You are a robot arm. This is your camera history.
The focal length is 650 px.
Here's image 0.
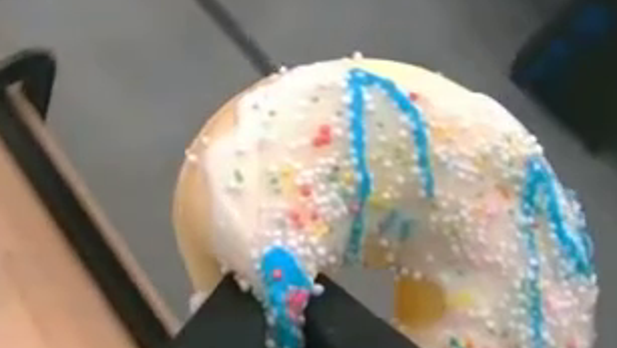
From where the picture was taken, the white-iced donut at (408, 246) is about 11.3 centimetres away.
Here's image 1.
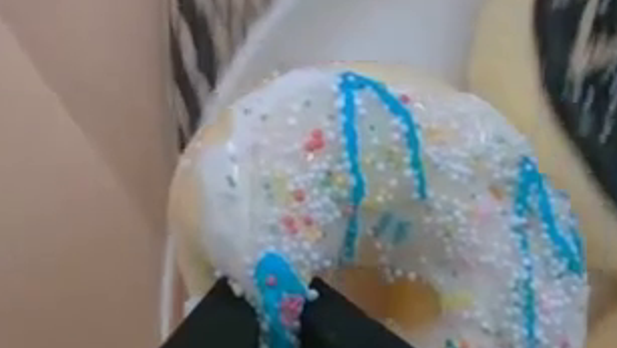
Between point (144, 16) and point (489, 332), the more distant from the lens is point (144, 16).
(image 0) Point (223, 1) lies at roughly 218.9 centimetres from the camera.
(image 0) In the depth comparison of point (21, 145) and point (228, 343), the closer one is point (228, 343).
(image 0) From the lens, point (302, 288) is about 9.2 centimetres away.
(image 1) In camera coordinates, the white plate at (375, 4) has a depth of 14.4 centimetres.
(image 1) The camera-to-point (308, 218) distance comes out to 9.9 centimetres.
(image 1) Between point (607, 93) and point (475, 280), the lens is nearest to point (475, 280).
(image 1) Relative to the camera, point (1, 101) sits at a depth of 14.3 centimetres.
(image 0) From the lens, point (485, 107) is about 11.7 centimetres away.
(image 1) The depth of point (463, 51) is 14.2 centimetres.
